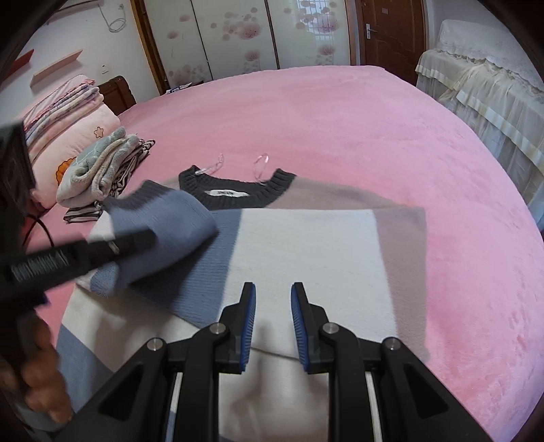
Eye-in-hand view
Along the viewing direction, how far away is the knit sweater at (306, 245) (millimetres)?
Maybe 202 millimetres.
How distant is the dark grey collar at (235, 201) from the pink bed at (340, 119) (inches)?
That's roughly 12.0 inches.
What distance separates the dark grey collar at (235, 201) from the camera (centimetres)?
I'd say 25.7 centimetres.
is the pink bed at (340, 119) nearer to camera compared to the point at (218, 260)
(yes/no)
no
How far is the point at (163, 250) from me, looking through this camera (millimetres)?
Roughly 153 millimetres from the viewpoint.
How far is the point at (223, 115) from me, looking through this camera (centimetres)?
I'd say 52.4 centimetres.
